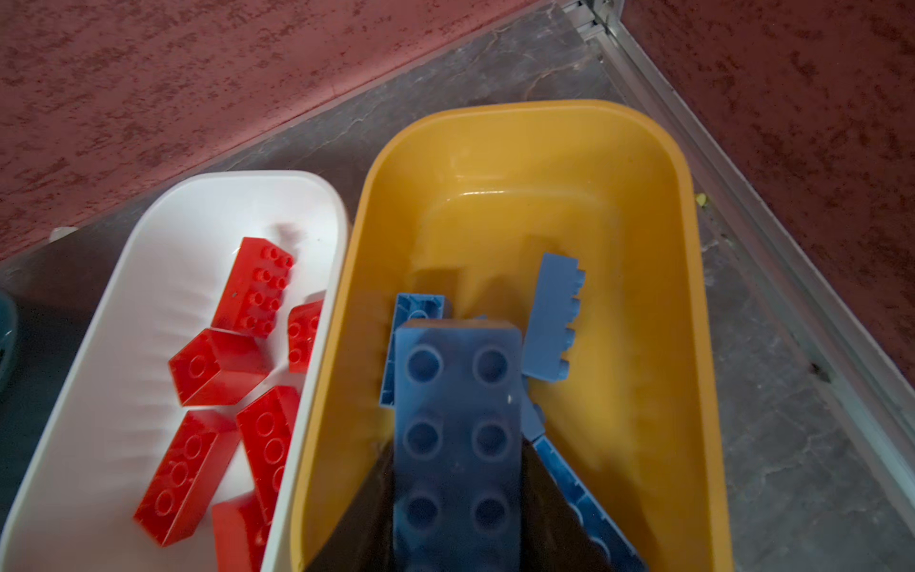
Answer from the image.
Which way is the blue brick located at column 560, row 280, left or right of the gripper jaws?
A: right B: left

A

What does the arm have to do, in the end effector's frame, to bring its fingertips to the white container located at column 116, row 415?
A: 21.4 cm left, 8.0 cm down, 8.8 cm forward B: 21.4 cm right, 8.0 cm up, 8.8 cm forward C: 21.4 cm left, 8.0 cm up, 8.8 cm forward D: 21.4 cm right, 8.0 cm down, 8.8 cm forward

A

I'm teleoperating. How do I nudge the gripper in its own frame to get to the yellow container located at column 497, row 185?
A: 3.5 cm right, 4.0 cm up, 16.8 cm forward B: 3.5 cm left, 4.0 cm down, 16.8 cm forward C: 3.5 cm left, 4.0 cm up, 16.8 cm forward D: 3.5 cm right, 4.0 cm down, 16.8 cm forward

A

